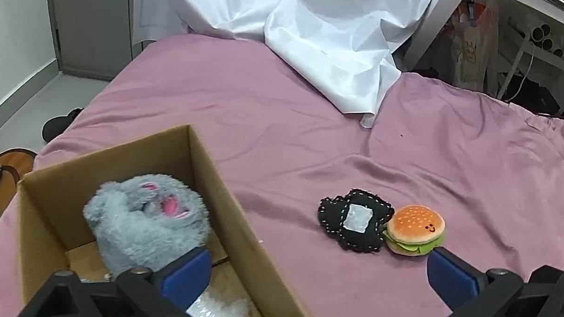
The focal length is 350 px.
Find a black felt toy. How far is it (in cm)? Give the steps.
Position in the image: (353, 219)
Opposite edges: (319, 207), (383, 230)
Span in pixels = sqrt((383 - 319)^2 + (230 - 207)^2) = 68 px
Physical span: about 6.2 cm
Depth = focal length * physical span / span in pixels = 350 * 6.2 / 68 = 31.9 cm
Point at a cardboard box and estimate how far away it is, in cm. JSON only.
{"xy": [57, 238], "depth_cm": 23.0}
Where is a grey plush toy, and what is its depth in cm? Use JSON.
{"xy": [146, 221], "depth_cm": 21.5}
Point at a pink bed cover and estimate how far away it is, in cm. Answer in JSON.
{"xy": [481, 160], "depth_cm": 42.9}
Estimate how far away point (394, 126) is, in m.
0.449
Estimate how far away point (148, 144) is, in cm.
24.4
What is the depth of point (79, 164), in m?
0.216
